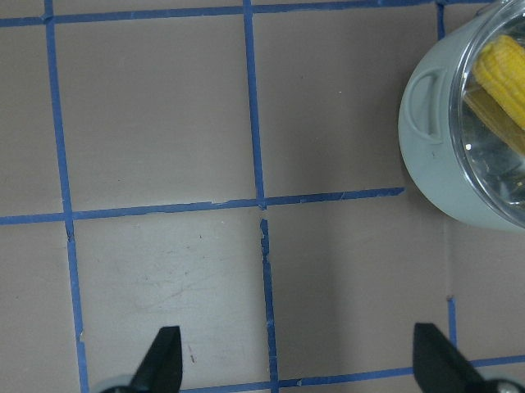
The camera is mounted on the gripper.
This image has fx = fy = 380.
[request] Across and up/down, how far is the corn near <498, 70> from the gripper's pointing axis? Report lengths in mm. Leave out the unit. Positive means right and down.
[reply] [228, -163]
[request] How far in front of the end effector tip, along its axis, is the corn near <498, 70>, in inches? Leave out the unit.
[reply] 10.0
